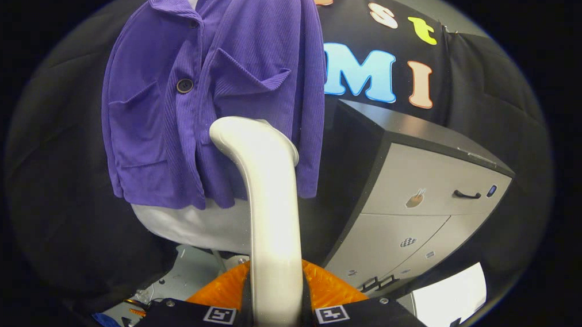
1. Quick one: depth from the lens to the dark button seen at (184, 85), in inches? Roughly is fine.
Around 7 inches.
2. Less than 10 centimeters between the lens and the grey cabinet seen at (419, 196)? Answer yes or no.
No.
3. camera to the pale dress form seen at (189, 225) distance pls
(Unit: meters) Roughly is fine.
Around 0.30 meters.
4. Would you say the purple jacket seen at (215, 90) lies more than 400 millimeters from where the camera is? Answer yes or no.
No.
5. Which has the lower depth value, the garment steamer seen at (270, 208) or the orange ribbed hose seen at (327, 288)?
The orange ribbed hose.
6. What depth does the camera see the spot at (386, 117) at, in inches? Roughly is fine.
Around 12 inches.
